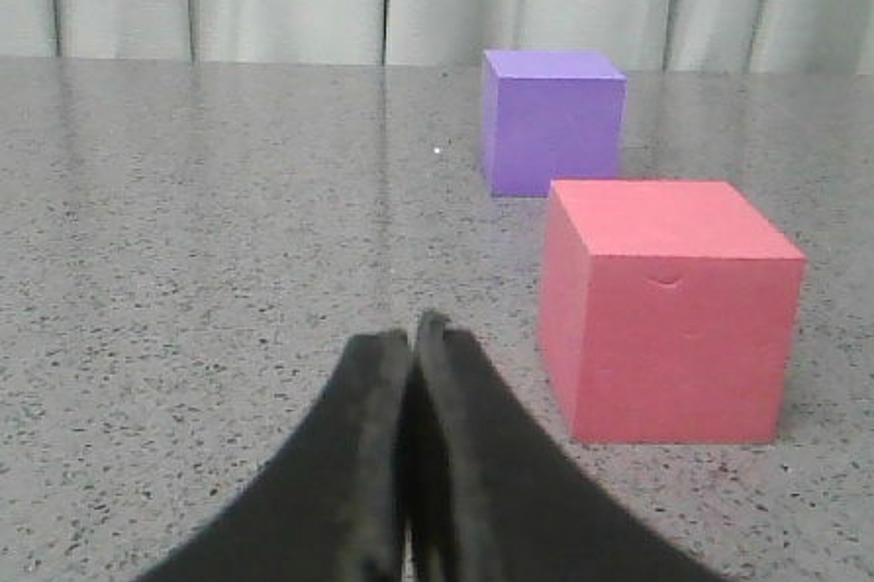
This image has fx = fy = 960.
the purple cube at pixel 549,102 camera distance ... 45.2 cm
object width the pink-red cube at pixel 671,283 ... 7.9 cm
